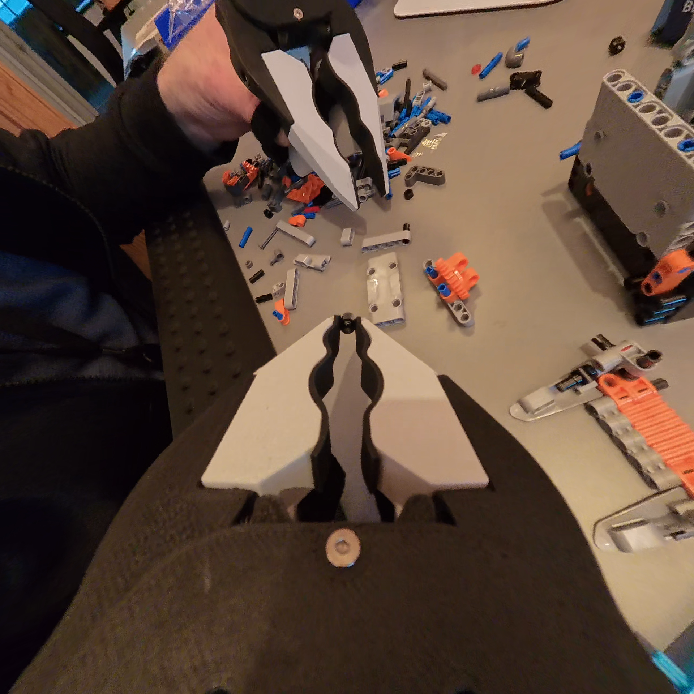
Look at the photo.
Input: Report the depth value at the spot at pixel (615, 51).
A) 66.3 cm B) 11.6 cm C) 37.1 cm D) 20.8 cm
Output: D)
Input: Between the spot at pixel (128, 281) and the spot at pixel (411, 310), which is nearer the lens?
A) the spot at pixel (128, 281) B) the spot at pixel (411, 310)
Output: B)
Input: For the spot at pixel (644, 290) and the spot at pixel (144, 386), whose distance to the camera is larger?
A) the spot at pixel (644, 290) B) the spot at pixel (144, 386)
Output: B)
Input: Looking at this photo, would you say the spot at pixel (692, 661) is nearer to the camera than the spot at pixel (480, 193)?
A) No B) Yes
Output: B)
